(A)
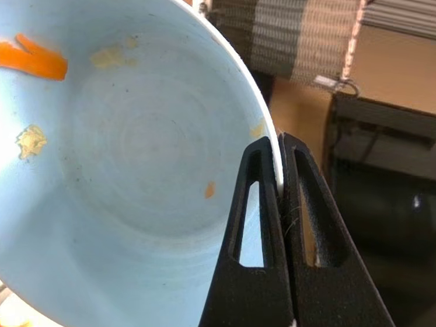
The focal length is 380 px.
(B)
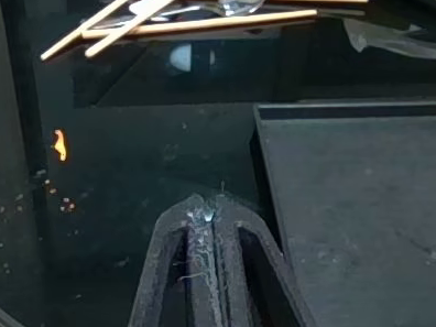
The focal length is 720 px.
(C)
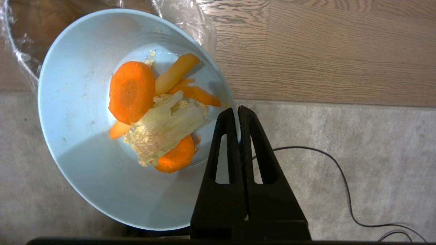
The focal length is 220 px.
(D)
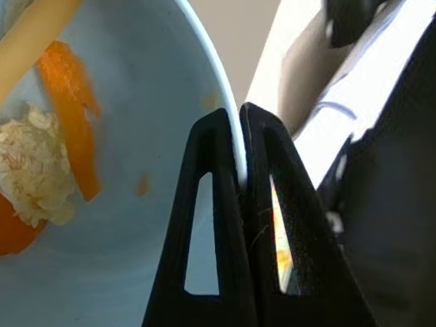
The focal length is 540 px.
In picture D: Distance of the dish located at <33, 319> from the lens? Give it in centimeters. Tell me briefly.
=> Roughly 15.2 centimetres.
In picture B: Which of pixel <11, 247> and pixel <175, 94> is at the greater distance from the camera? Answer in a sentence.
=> I think pixel <175, 94>.
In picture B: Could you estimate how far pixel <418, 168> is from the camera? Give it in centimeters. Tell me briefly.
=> About 58.9 centimetres.
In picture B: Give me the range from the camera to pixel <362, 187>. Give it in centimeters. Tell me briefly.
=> About 56.6 centimetres from the camera.
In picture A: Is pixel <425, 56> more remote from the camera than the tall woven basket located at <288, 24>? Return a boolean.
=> True
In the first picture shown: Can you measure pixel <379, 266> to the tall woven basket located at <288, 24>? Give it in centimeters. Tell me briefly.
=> ~58.2 centimetres
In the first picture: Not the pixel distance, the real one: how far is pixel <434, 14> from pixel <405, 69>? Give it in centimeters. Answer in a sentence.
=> My estimate is 32.0 centimetres.
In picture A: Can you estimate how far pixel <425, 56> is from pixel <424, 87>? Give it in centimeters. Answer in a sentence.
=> It's about 20.1 centimetres.
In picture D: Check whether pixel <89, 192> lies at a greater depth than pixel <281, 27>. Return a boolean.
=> False
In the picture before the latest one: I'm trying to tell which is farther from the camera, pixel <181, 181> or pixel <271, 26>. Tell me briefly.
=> Looks like pixel <271, 26>.
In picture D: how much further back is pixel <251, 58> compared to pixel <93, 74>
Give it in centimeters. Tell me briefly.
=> By about 28.1 centimetres.
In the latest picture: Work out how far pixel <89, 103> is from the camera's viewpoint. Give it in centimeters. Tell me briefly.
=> Roughly 14.9 centimetres.
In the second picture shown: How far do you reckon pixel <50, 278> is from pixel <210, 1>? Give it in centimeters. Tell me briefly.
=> Best guess: 42.4 centimetres.
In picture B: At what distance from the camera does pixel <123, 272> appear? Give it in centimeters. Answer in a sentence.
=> I'd say 48.5 centimetres.
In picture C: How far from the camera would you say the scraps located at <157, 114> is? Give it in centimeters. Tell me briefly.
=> Roughly 13.5 centimetres.
